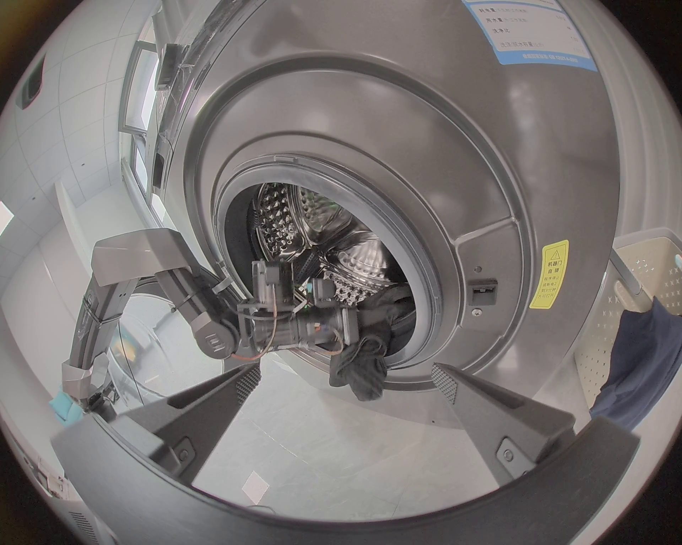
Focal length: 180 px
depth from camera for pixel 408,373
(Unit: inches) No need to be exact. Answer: 9 inches.
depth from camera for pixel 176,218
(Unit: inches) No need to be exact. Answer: 11 inches.
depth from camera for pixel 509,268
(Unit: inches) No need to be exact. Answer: 4 inches.
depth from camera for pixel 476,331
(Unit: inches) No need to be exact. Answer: 5 inches.
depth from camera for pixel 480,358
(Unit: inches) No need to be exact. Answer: 6 inches.
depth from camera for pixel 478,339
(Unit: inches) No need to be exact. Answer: 6 inches.
